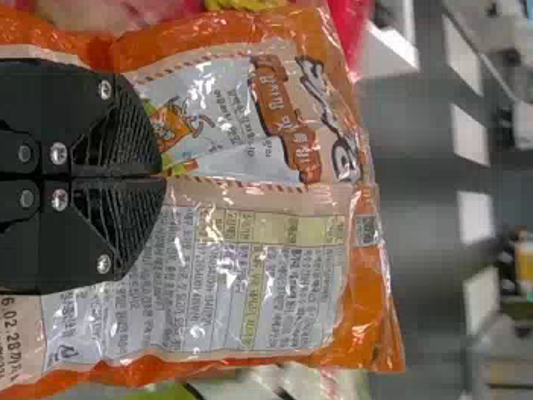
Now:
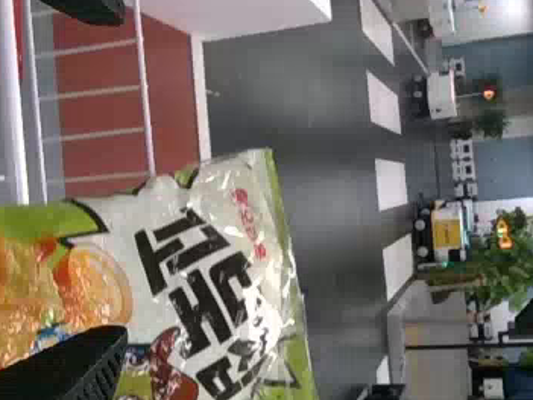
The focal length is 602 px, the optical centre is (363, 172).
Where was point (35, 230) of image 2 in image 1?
out of view
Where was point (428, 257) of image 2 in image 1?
[513, 291]
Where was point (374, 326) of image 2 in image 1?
[453, 360]
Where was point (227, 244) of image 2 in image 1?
out of view
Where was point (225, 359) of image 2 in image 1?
out of view
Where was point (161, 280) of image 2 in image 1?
out of view
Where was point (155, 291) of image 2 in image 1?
out of view
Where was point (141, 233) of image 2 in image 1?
out of view
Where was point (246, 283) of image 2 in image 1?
out of view
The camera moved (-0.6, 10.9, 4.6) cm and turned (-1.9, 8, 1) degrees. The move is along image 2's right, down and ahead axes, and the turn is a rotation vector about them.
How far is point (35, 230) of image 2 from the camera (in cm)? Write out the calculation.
Match in image 1: out of view, so can't triangulate
Depth by eye ≈ 28.8 cm
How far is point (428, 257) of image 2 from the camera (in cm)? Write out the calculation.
Match in image 1: (513, 291)
Lens distortion: small
With the camera's turn undone = (513, 291) rotated by (1.9, -8, -1) degrees = (427, 266)
Shift in y = 266 - 257 = 9 px, too small to triangulate
Depth by eye ≈ 708.0 cm
